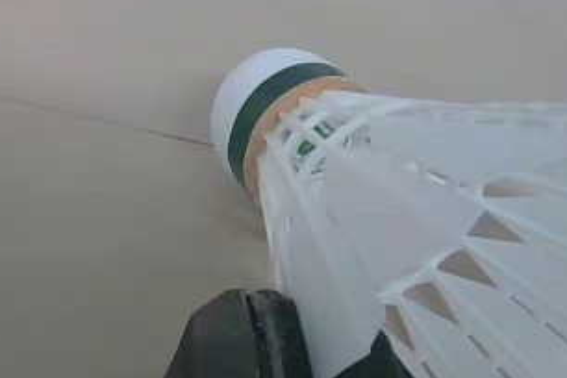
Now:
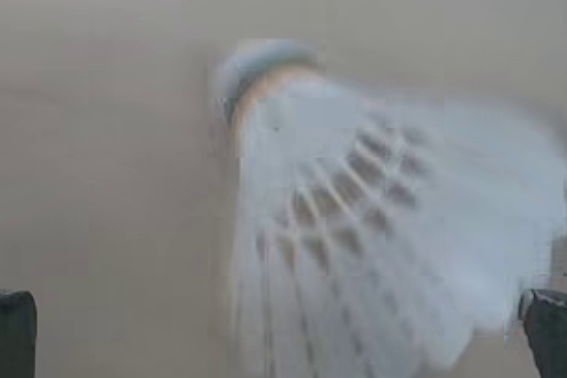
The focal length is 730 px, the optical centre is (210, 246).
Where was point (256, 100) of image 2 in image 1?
moved
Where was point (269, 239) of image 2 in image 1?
moved
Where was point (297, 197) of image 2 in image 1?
moved
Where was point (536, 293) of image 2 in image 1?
moved
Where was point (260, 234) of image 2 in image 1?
moved
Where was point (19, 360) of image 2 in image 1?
on the gripper
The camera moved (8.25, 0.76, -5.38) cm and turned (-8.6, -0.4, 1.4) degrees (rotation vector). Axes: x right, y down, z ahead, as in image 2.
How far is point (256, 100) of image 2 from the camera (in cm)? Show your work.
In image 1: it moved, so can't triangulate
Estimated depth ≈ 14.6 cm
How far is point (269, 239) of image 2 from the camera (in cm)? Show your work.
In image 1: it moved, so can't triangulate
Estimated depth ≈ 13.8 cm
